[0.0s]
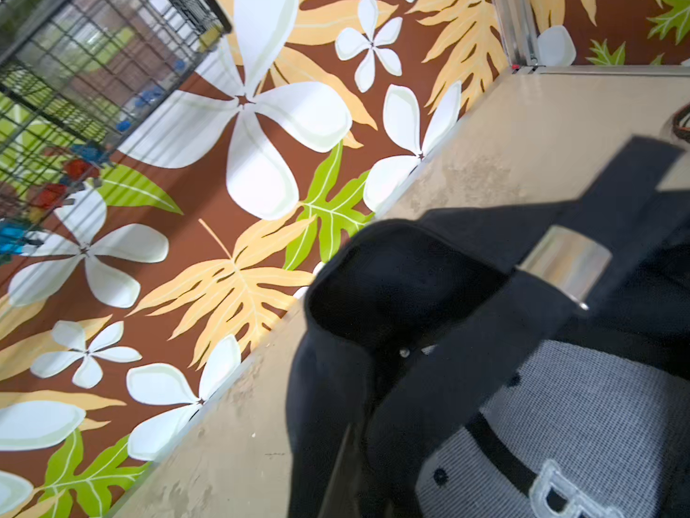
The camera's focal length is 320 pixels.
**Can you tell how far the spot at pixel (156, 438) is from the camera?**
19.9 inches

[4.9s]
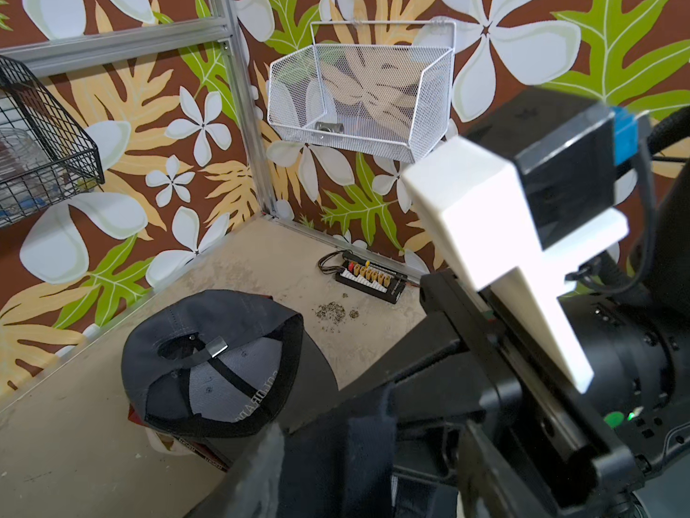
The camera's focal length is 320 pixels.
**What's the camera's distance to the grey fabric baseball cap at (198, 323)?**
16.2 inches

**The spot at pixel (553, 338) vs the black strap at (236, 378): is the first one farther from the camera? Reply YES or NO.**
NO

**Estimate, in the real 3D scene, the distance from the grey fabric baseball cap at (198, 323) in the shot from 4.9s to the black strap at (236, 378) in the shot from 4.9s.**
4.0 inches

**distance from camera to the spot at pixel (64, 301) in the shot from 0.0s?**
15.0 inches

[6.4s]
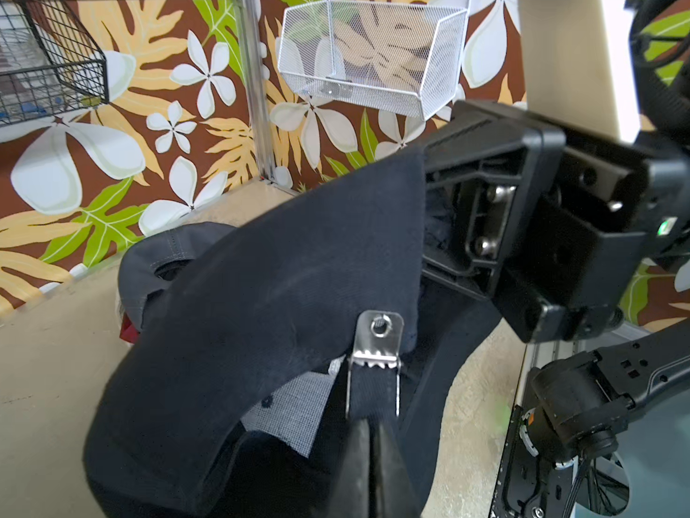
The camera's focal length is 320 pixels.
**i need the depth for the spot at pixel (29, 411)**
16.9 inches

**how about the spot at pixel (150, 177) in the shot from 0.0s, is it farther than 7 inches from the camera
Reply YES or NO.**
YES

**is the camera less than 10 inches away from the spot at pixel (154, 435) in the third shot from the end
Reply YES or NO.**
NO

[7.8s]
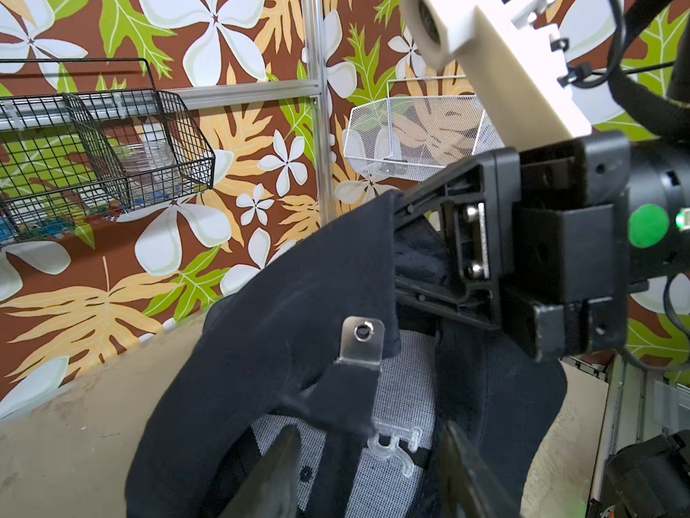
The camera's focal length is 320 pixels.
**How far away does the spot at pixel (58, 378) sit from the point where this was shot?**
23.3 inches

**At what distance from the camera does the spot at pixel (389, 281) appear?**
4.7 inches

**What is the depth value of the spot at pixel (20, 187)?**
19.1 inches

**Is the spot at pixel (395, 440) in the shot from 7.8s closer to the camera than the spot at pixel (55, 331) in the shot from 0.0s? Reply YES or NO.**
YES

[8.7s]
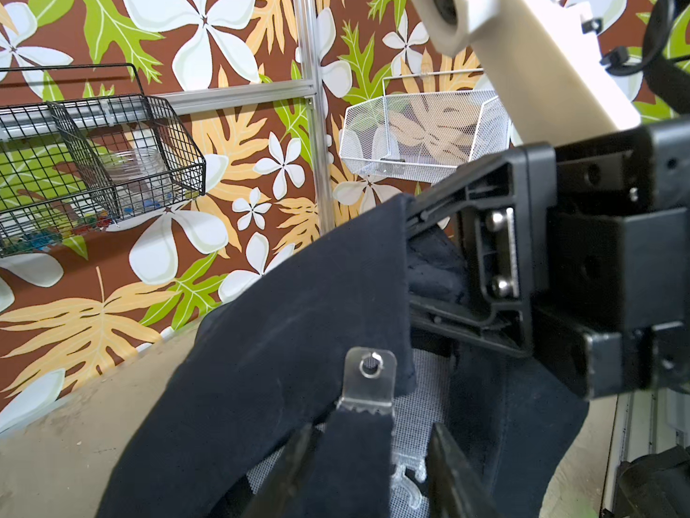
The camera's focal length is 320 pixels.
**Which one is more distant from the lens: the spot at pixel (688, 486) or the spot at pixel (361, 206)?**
the spot at pixel (361, 206)

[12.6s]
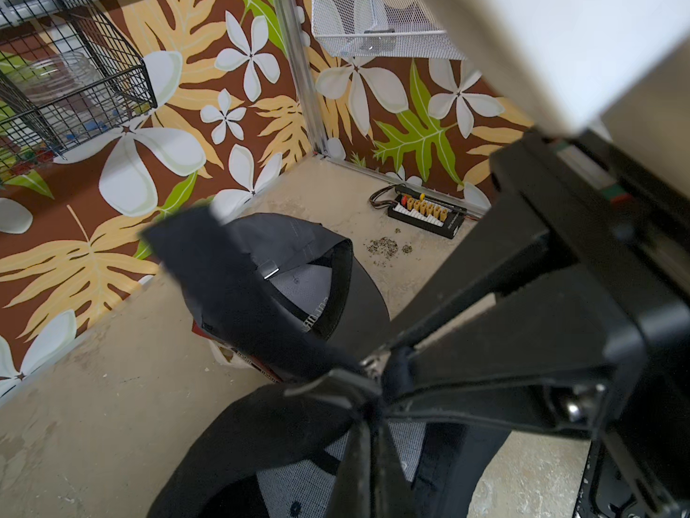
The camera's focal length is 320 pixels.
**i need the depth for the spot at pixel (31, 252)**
20.5 inches

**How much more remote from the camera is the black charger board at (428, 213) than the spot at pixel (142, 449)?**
6.2 inches

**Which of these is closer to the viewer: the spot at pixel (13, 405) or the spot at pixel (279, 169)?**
the spot at pixel (13, 405)

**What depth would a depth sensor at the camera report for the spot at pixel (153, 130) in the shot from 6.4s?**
25.2 inches

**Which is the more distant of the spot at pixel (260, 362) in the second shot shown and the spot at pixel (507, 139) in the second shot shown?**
the spot at pixel (260, 362) in the second shot shown

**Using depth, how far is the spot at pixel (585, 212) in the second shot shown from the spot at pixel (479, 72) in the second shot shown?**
18.3 inches

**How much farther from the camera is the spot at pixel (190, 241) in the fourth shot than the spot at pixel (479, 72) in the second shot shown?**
9.4 inches

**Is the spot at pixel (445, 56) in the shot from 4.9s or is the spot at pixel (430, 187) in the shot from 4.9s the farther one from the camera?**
the spot at pixel (445, 56) in the shot from 4.9s

